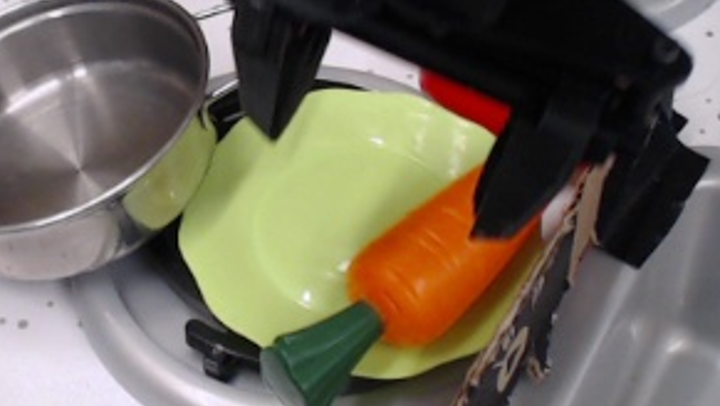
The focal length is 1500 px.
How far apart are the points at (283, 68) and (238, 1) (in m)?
0.025
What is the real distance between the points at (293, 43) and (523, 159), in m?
0.058
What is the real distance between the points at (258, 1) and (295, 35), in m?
0.025
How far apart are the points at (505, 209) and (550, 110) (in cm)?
3.5
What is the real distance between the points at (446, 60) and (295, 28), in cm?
3.5
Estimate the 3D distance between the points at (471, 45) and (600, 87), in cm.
2.8
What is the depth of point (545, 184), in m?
0.317
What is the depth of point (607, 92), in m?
0.303
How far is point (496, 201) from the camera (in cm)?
33.1
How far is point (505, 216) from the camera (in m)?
0.333
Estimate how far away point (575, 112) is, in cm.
30.4
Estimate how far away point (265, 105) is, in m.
0.349
